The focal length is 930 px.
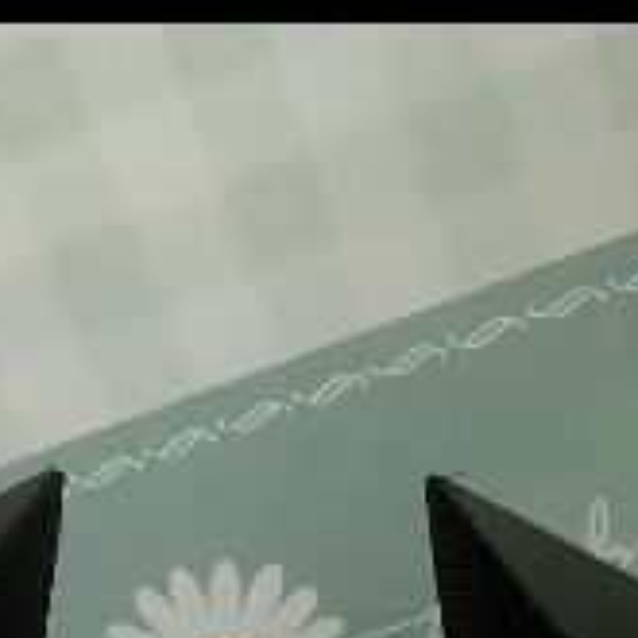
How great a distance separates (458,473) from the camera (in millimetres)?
406

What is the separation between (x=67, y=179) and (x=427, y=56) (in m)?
0.150

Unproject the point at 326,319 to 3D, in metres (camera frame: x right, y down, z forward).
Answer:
(0.003, 0.000, 0.390)

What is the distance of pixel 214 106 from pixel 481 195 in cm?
11.3

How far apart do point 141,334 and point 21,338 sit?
5.0 cm

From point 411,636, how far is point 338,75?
247 mm

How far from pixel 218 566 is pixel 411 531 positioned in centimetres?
8.7

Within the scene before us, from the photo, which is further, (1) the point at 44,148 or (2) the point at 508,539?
(1) the point at 44,148

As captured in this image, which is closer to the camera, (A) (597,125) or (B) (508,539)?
(B) (508,539)

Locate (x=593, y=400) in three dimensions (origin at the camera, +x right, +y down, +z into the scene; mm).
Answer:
(117, 35, 404)

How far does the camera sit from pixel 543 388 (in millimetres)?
401

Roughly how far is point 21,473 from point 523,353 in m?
0.221

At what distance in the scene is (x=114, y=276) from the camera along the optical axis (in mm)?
380

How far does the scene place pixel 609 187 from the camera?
0.385m

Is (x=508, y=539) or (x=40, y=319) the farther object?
(x=40, y=319)

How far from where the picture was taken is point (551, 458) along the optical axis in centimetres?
40.8

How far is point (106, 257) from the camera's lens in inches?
14.88

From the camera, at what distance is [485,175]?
15.01 inches

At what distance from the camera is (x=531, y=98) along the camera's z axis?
37.5cm

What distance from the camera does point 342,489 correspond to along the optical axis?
0.405 meters

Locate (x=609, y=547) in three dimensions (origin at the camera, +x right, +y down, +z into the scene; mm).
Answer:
(128, 101, 417)
